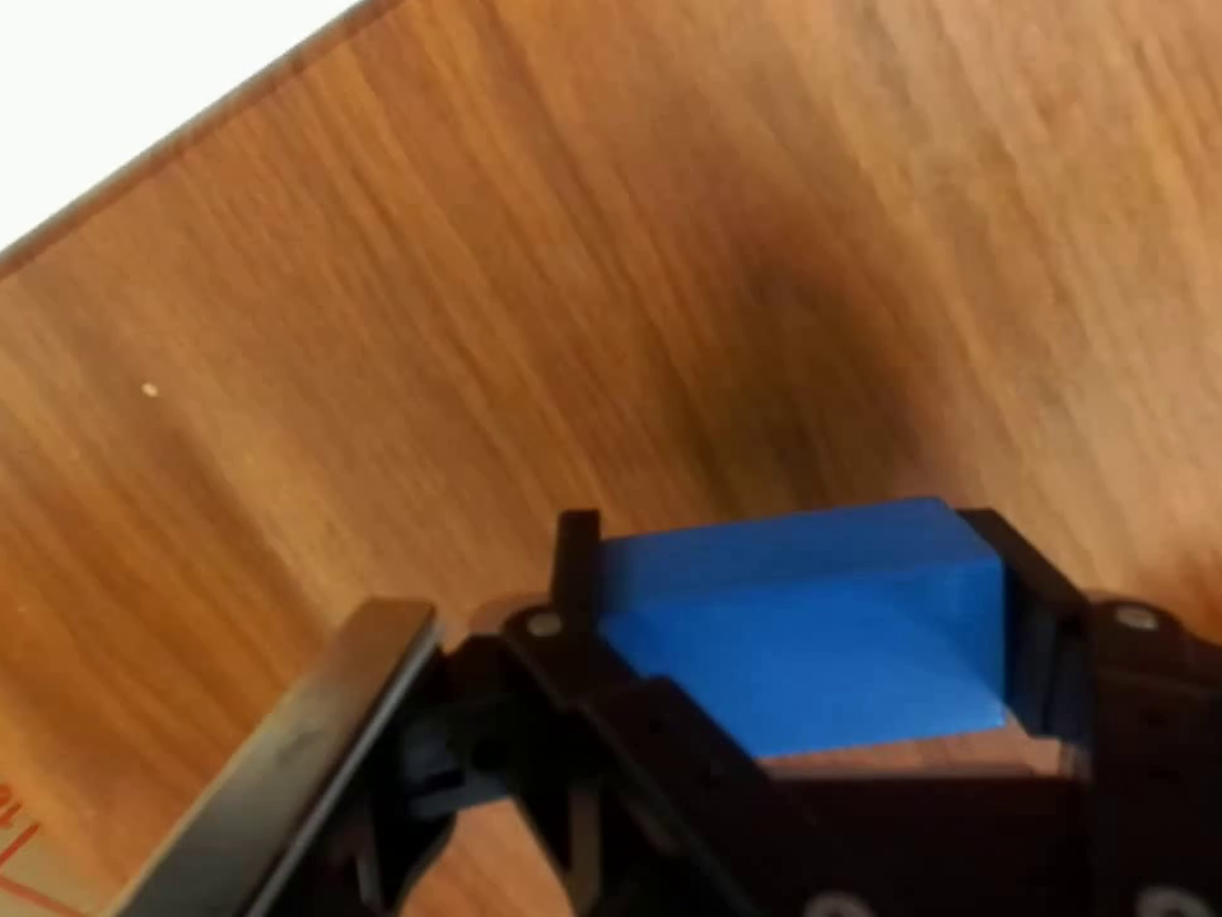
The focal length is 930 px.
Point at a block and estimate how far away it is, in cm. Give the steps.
Location: (821, 656)
Endpoints: (794, 516), (822, 751)
Size in the image = sqrt((822 - 794)^2 + (751 - 516)^2) = 237 px
Real size ≈ 3.7 cm
Distance = focal length * real size / size in the image = 930 * 3.7 / 237 = 14.5 cm
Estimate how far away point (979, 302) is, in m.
0.172
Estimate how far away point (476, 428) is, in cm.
18.6
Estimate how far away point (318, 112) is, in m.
0.168
